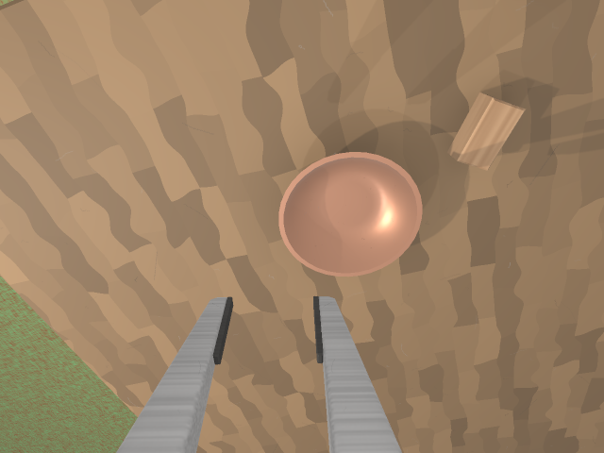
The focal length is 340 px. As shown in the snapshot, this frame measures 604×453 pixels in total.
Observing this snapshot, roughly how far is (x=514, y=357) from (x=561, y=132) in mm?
203

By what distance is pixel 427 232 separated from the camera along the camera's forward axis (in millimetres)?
236

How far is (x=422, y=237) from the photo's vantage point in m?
0.238

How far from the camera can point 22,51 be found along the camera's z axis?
178mm

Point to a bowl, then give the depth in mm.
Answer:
[350, 214], 224 mm

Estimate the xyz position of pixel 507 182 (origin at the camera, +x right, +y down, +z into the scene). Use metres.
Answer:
(0.130, -0.028, 0.217)

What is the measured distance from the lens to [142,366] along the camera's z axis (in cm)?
31.0

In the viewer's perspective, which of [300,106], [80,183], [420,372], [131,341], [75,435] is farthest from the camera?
[75,435]

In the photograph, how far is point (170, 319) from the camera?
0.915 ft

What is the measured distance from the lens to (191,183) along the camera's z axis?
21.7 centimetres

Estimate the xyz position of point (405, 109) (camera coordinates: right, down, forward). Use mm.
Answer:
(59, -67, 193)

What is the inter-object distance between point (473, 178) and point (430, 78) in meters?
0.070

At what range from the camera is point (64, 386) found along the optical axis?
4.495ft

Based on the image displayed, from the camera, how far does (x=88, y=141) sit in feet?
0.665

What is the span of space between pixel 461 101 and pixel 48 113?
234mm

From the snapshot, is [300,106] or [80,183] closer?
[300,106]

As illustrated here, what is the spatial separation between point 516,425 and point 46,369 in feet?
5.183

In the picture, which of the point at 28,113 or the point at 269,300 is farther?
the point at 269,300

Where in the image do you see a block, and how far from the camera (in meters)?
(484, 131), 0.183 meters
